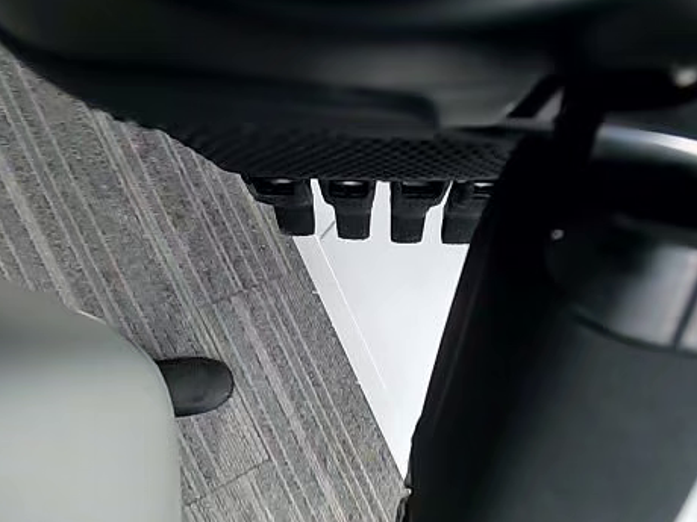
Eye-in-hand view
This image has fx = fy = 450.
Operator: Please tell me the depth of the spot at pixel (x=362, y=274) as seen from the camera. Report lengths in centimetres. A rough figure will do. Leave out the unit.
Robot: 48
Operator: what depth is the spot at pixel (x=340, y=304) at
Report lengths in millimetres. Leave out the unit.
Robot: 583
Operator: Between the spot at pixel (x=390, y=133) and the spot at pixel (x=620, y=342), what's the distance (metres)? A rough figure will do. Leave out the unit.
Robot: 0.04
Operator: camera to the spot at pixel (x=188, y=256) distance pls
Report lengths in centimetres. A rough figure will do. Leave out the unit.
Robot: 60
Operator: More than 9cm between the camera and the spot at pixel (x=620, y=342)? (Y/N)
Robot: N.
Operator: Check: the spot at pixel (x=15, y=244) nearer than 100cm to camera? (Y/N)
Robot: Y.
